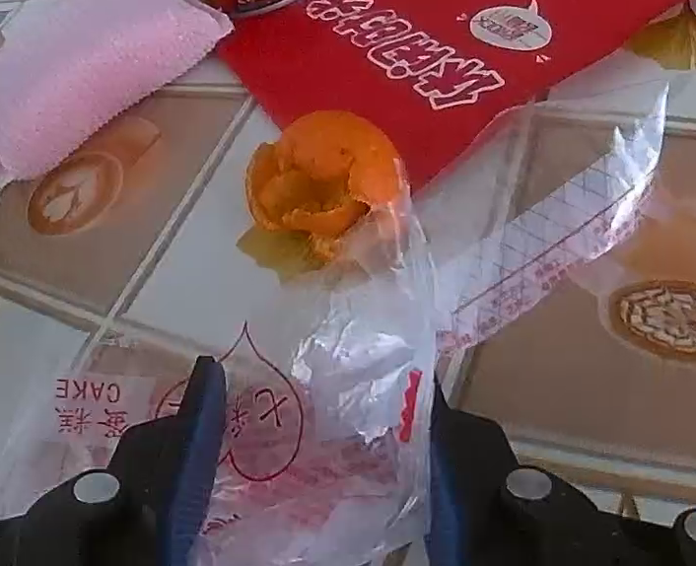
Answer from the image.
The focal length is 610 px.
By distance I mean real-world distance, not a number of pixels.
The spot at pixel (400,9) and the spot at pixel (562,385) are 6.2 in apart.
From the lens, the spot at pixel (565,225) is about 5.8 in away.
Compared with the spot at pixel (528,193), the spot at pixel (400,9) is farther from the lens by 2.4 in.
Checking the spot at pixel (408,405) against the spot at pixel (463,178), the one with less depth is the spot at pixel (408,405).
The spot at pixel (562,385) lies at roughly 5.0 in from the camera.
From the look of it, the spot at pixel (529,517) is 2.9 in from the camera.
